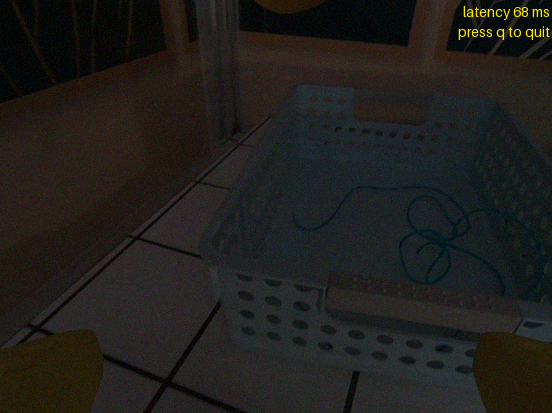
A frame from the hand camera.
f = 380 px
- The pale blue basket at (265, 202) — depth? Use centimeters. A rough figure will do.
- 30 centimeters
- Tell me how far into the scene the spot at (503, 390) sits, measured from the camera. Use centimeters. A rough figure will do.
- 8 centimeters
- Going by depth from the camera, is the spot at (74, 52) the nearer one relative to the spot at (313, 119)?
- yes
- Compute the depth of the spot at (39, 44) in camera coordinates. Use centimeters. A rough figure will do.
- 30 centimeters
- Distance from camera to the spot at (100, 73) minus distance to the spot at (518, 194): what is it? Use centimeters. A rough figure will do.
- 6 centimeters
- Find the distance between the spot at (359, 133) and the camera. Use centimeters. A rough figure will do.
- 41 centimeters
